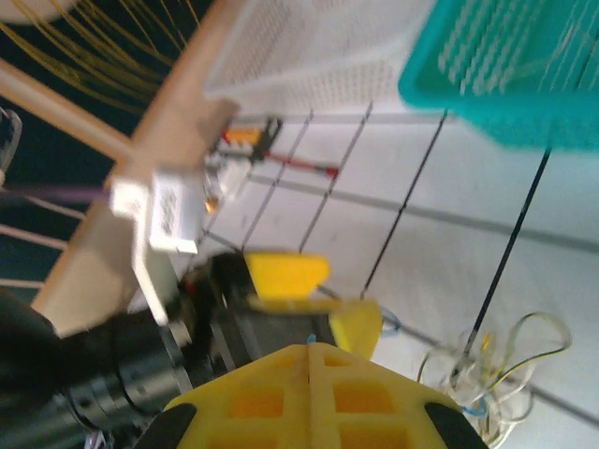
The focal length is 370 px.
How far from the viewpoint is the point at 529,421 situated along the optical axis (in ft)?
0.723

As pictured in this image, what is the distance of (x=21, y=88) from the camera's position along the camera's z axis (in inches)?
20.65

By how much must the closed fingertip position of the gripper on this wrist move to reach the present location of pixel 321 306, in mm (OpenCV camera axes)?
(8, -1, 67)

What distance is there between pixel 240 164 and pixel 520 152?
36.5 centimetres

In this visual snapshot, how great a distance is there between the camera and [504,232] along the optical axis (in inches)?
10.91

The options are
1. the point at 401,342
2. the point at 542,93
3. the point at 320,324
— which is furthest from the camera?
the point at 401,342

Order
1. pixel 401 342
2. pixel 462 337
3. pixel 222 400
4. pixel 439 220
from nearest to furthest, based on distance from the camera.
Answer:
pixel 222 400 → pixel 462 337 → pixel 401 342 → pixel 439 220

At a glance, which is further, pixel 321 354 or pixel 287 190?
pixel 287 190

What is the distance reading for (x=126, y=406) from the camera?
18.2 centimetres

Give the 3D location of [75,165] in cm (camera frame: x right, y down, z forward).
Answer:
(-35.8, -10.1, 58.6)

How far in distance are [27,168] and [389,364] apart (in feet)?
1.893

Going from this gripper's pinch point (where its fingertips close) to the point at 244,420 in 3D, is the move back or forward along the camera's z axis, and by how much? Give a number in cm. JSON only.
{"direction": "back", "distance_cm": 3.4}

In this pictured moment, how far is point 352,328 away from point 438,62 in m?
0.215

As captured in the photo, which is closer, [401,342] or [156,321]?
[156,321]

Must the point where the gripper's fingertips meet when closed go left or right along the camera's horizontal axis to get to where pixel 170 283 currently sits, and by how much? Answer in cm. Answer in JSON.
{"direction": "left", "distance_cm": 6.9}

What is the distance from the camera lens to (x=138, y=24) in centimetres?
60.0

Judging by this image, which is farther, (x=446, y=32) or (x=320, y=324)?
(x=446, y=32)

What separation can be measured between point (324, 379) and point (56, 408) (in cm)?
16.7

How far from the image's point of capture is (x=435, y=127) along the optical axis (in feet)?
1.182

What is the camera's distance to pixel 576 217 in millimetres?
250

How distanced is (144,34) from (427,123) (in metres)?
0.503

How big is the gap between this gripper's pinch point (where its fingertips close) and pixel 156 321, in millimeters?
117

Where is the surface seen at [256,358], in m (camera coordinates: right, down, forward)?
(-0.016, 0.051, 0.143)

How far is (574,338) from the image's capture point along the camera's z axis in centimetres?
22.4

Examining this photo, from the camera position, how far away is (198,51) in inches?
26.35

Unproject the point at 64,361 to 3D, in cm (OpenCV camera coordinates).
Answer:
(-11.6, 6.6, 18.1)

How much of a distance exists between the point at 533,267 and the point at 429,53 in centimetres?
16.8
